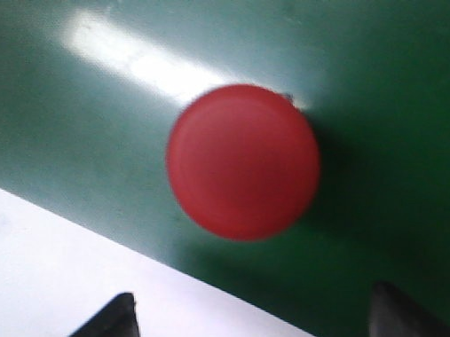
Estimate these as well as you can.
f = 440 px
Question: Width across the red button located at (243, 154), please.
A. 39 mm
B. 67 mm
Answer: A.

Question: Report the depth value at the red button located at (243, 154).
A. 111 mm
B. 60 mm
C. 372 mm
D. 203 mm
Answer: A.

